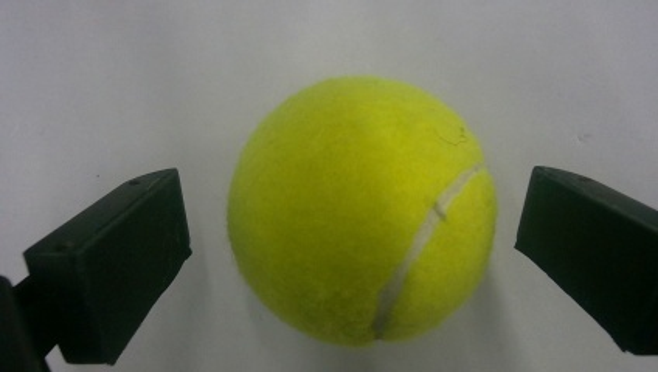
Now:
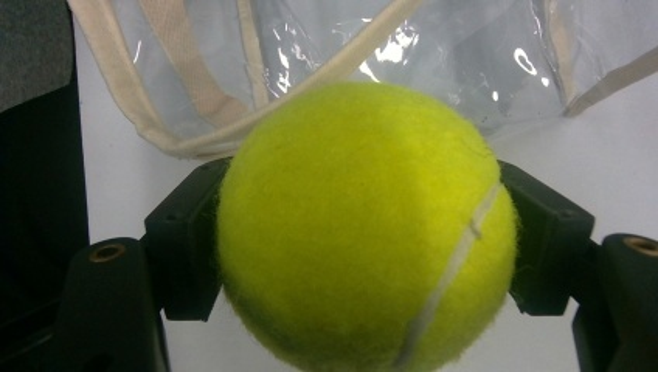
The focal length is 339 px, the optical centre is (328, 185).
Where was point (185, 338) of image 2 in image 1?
hidden
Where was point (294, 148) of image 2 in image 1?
moved
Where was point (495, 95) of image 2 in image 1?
out of view
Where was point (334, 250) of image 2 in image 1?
moved
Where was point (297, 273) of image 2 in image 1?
moved
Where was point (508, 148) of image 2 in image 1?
out of view
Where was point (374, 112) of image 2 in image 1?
moved
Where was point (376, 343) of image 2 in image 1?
moved
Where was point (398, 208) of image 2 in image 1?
moved
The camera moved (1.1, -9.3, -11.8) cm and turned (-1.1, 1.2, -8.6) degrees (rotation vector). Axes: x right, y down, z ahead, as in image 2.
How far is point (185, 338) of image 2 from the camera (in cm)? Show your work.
In image 1: hidden, so can't triangulate
Estimated depth ~ 23.9 cm
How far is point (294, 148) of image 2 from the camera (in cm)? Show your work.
In image 1: it moved, so can't triangulate
Estimated depth ~ 7.2 cm
